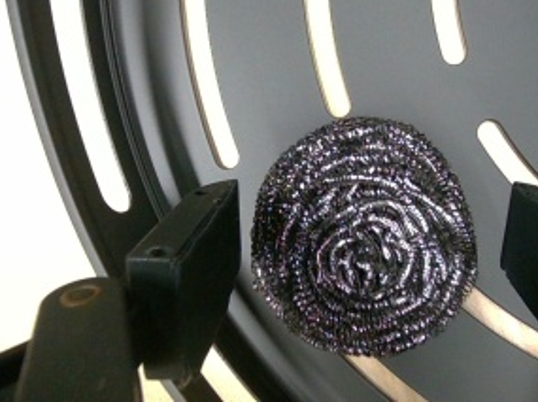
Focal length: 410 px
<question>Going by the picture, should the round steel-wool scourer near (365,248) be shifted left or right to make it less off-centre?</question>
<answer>left</answer>
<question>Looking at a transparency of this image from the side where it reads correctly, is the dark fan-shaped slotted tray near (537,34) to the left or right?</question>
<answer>right</answer>
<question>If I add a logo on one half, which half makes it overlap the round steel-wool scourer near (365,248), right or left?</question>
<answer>right</answer>
